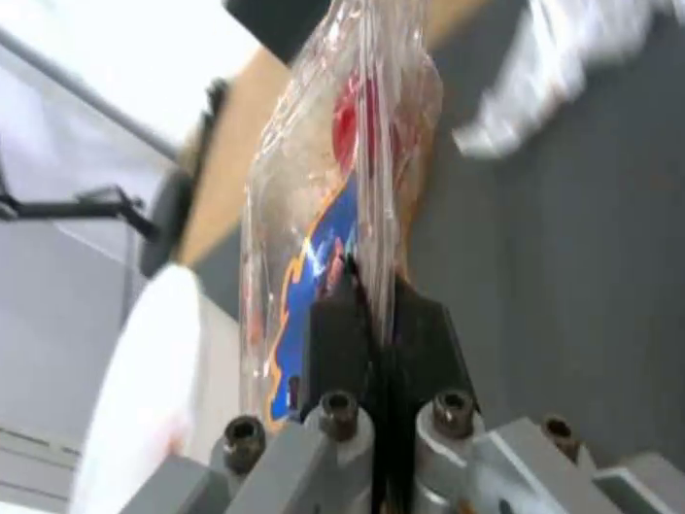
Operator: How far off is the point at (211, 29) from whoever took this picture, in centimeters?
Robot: about 72.7 centimeters
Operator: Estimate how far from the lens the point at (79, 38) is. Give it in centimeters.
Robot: about 77.7 centimeters
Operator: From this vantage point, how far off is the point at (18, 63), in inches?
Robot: about 31.5 inches
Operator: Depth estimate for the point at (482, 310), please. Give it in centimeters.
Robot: about 22.7 centimeters
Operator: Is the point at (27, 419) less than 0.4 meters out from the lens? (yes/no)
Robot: no
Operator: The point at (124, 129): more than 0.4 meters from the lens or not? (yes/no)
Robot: yes
